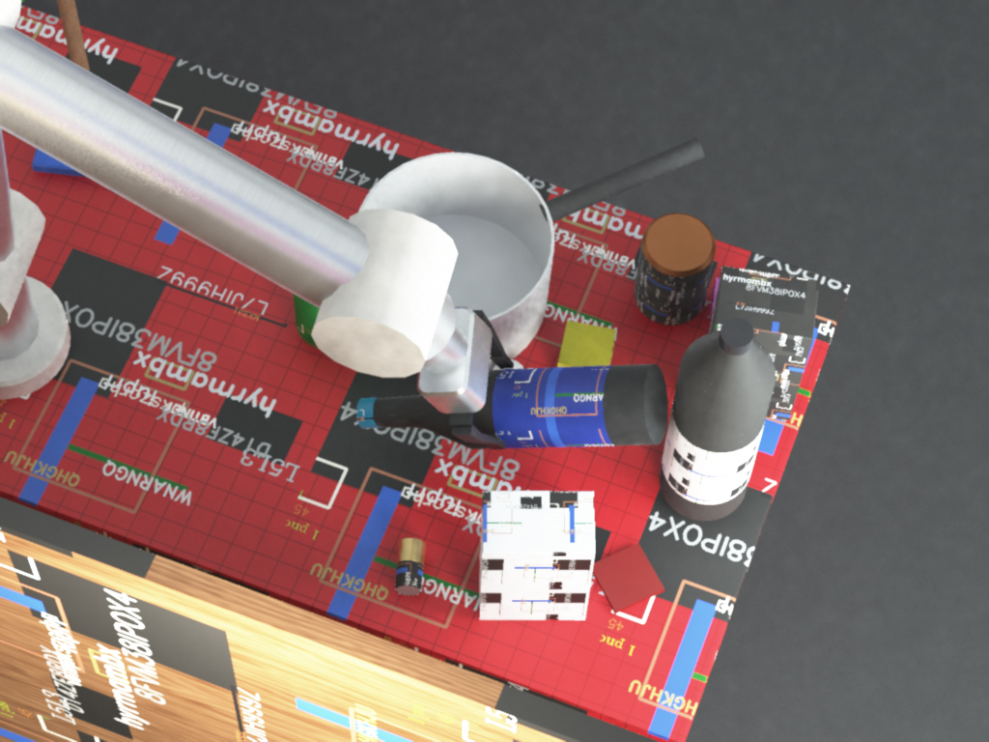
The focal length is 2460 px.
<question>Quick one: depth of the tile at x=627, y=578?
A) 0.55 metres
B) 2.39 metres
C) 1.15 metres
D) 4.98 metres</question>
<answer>B) 2.39 metres</answer>
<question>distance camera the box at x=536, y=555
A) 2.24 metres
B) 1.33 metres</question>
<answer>A) 2.24 metres</answer>
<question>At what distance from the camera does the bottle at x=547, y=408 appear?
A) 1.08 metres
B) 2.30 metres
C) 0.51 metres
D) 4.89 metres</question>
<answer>B) 2.30 metres</answer>
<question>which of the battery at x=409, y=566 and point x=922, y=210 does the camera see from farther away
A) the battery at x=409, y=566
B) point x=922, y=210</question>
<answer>B) point x=922, y=210</answer>
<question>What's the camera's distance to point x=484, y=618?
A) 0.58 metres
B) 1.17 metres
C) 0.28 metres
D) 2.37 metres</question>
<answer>D) 2.37 metres</answer>
